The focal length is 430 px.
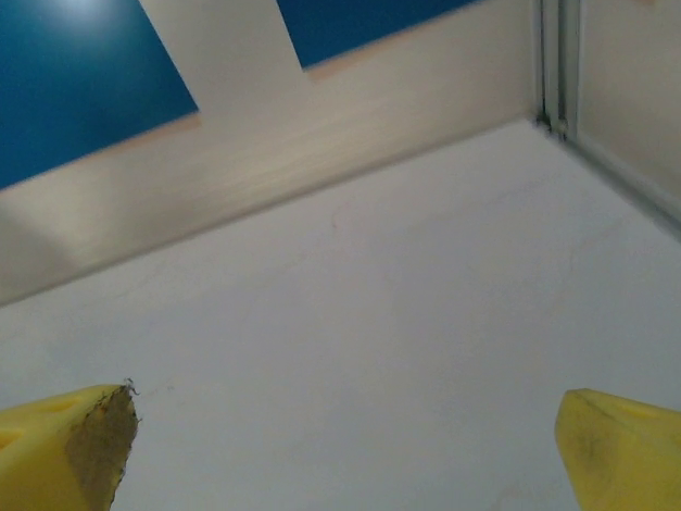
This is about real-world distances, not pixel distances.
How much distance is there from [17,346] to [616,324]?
22.95 inches

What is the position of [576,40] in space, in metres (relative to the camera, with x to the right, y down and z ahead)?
(0.245, -0.223, 0.440)

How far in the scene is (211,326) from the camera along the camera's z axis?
1.298ft

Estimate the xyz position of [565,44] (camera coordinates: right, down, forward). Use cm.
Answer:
(23.8, -22.4, 44.8)

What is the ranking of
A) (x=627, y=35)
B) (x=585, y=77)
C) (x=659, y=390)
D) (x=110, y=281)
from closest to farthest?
(x=659, y=390) < (x=627, y=35) < (x=585, y=77) < (x=110, y=281)

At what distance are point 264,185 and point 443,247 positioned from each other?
262 millimetres

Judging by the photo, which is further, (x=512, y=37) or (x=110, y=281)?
(x=110, y=281)

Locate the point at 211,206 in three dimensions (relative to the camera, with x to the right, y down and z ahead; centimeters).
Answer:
(-16.6, -6.4, 54.8)

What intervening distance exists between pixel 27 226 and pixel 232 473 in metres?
0.451

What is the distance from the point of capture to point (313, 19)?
434mm

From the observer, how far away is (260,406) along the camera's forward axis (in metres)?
0.313

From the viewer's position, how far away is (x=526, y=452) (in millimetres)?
234

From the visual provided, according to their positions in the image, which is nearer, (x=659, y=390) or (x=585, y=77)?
(x=659, y=390)

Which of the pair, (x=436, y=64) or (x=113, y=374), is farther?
(x=436, y=64)

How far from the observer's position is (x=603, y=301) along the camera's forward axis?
0.286 m

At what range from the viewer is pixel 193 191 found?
0.534 m

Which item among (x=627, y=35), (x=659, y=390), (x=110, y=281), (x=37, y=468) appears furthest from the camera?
(x=110, y=281)

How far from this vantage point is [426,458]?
0.815ft

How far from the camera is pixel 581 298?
293mm

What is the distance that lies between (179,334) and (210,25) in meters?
0.308

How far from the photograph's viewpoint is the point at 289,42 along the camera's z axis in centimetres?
44.5

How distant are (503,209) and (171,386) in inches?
12.91

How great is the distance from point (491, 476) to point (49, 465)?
0.735 ft
